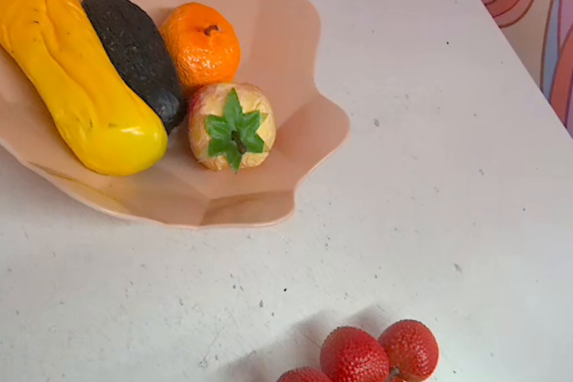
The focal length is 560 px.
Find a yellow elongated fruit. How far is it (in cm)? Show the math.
Pixel: (37, 22)
Edge pixels: (41, 96), (105, 52)
Size in the image = √((105 - 41)² + (96 - 52)²) = 78 px
Real size ≈ 4.0 cm
Distance = focal length × real size / size in the image = 560 × 4.0 / 78 = 28.7 cm
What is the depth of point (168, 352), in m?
0.310
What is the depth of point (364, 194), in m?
0.448
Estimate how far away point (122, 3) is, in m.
0.337
